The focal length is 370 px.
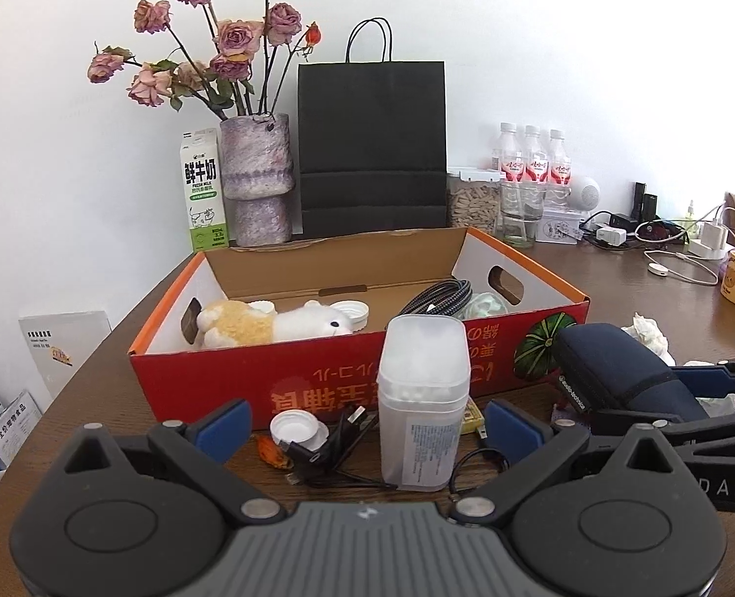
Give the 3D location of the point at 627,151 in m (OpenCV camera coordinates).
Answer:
(0.660, -0.382, 0.707)

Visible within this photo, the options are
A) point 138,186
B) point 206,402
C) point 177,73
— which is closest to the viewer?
point 206,402

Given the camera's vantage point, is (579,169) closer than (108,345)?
No

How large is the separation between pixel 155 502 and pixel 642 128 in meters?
1.095

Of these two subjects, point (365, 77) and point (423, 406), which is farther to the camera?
point (365, 77)

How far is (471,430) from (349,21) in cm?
74.3

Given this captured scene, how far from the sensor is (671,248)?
2.151 ft

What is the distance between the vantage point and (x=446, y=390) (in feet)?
0.520

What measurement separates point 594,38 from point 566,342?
0.882 metres

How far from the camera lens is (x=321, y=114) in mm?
571

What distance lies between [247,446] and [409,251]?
0.996 feet

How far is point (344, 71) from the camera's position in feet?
1.802

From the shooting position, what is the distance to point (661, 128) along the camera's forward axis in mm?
677

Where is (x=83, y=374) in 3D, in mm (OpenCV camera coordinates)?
(-299, 77, 294)

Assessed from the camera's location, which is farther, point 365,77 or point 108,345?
point 365,77

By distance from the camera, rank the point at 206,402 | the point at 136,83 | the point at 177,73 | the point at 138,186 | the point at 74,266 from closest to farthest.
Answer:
the point at 206,402 → the point at 136,83 → the point at 177,73 → the point at 138,186 → the point at 74,266

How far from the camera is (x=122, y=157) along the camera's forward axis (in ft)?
2.149

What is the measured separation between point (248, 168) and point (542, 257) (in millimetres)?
524

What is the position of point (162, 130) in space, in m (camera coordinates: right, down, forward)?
(-0.442, -0.367, 0.644)

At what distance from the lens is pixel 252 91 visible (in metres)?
0.512

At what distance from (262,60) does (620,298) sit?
0.713 meters

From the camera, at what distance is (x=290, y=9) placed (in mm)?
432

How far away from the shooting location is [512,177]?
2.197 ft
